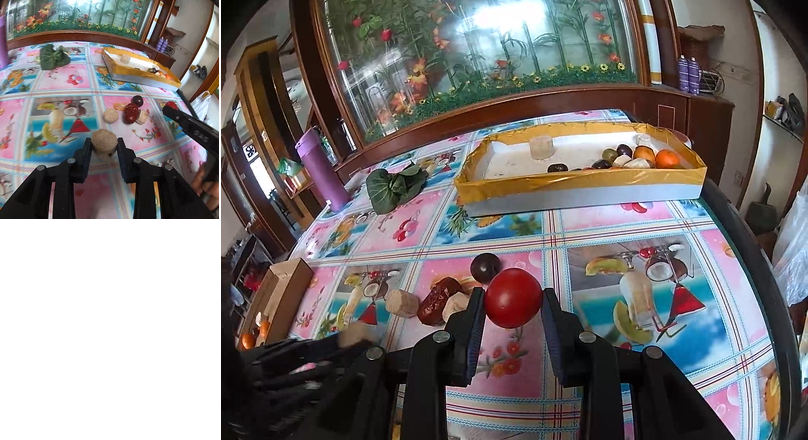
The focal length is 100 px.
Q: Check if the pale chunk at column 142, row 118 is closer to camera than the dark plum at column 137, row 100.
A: yep
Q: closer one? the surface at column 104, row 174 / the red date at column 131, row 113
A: the surface at column 104, row 174
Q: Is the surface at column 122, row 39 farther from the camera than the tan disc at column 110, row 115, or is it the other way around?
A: the surface at column 122, row 39
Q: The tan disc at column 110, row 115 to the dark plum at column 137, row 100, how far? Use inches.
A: roughly 3.3 inches
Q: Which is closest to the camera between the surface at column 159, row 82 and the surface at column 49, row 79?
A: the surface at column 49, row 79
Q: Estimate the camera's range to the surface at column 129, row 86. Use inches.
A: roughly 10.9 inches
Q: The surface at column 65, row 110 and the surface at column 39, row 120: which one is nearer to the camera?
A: the surface at column 39, row 120
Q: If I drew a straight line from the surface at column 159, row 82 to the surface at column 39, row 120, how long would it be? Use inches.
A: roughly 13.4 inches
